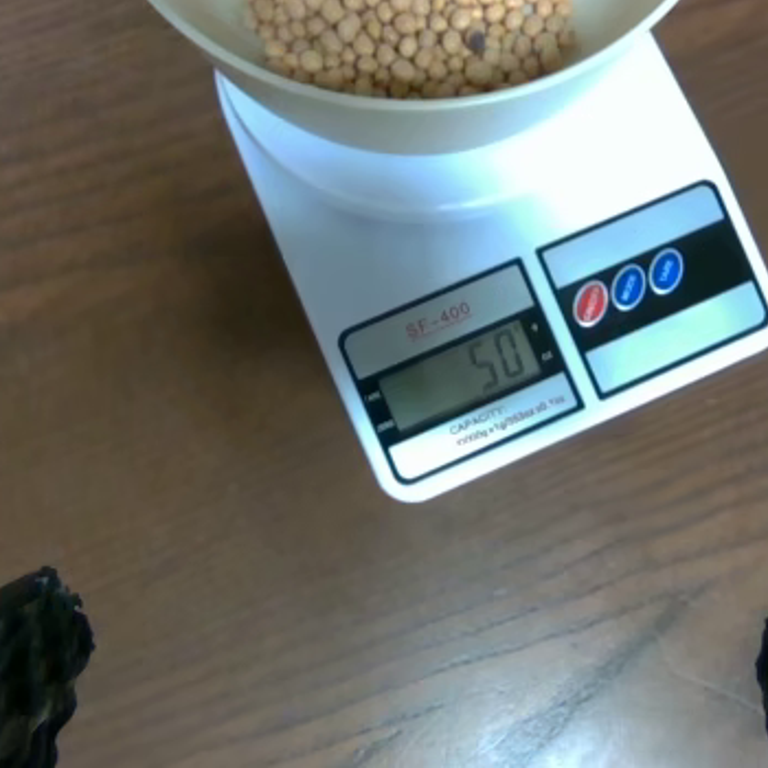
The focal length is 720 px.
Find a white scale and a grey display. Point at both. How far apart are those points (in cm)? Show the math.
White scale: at (534, 284), depth: about 24.3 cm
Grey display: at (490, 363), depth: about 24.1 cm
Difference in the image plane: about 3.1 cm
Depth difference = 24.3 - 24.1 = 0.2 cm
Distance = sqrt(difference in the image plane^2 + depth difference^2) = sqrt(3.1^2 + 0.2^2) = 3.1 cm
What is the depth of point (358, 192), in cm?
23.2
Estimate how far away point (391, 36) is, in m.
0.223
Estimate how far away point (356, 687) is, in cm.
24.2
